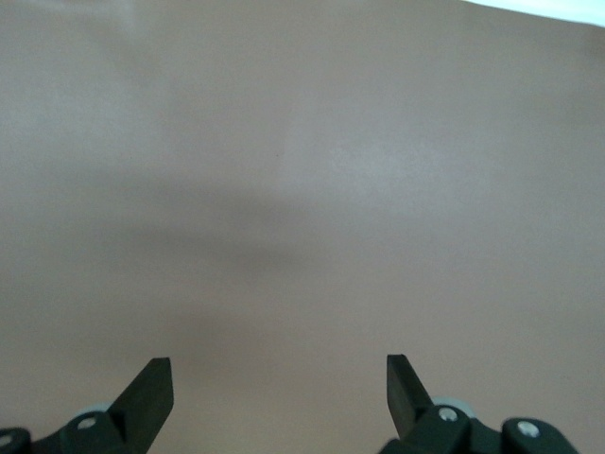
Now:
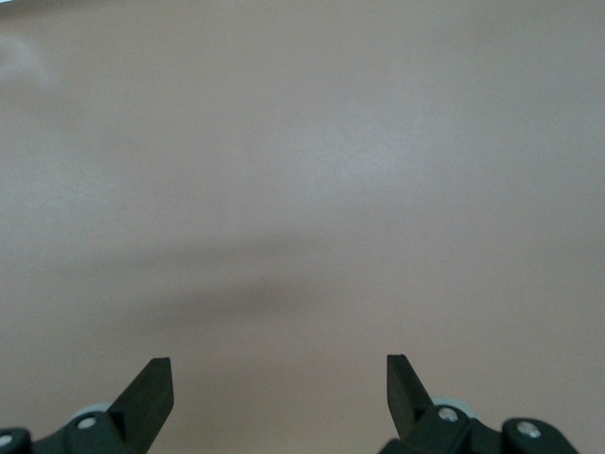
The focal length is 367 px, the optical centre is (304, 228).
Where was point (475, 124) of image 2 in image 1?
[536, 203]
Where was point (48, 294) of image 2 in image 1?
[74, 236]
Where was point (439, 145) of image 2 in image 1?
[495, 212]
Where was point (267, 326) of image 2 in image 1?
[273, 332]
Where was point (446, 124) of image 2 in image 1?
[509, 195]
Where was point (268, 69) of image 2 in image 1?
[354, 87]
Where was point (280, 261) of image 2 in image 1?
[305, 275]
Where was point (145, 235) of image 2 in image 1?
[183, 210]
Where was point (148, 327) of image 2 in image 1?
[160, 297]
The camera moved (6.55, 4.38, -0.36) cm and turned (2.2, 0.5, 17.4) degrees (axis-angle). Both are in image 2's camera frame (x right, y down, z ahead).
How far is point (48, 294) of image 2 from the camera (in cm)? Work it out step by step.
Same point in image 1: (74, 236)
Lens distortion: small
Without the rotation = (74, 236) rotated by (-2.2, -0.5, -17.4) degrees = (84, 320)
Parallax in x = 84 - 48 = 36 px
Pixels from centre = 84 - 304 = -220 px
Depth = (focal length * move right - pixels from centre * move ahead) / parallax = (367 * 6.55 - (-220) * (-0.36)) / 36 = (2403.85 - 79.2) / 36 = 2324.65 / 36 = 64.6 cm
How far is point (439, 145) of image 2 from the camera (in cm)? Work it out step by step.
Same point in image 1: (495, 212)
Lens distortion: small
Without the rotation = (495, 212) rotated by (-2.2, -0.5, -17.4) degrees = (479, 171)
Parallax in x = 479 - 439 = 40 px
Pixels from centre = 479 - 304 = 175 px
Depth = (focal length * move right - pixels from centre * move ahead) / parallax = (367 * 6.55 - 175 * (-0.36)) / 40 = (2403.85 - (-63)) / 40 = 2466.85 / 40 = 61.7 cm
